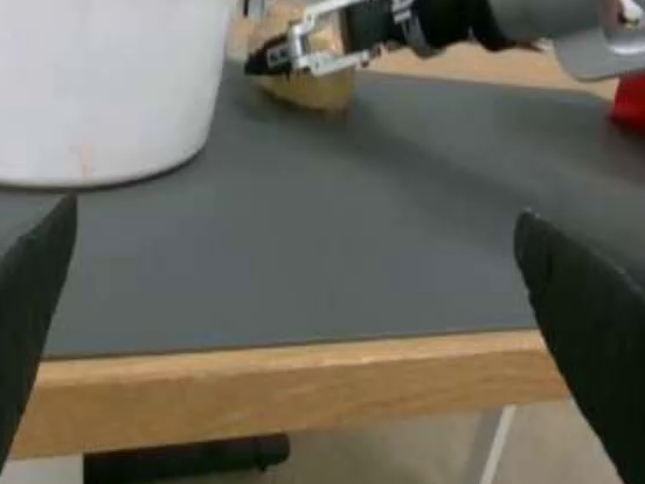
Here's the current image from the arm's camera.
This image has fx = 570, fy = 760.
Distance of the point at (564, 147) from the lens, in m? Estimated at 0.543 m.
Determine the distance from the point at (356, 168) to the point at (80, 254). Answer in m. Around 0.210 m, point to point.
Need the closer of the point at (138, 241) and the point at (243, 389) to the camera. The point at (243, 389) is closest.
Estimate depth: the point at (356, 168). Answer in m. Maybe 0.399 m.
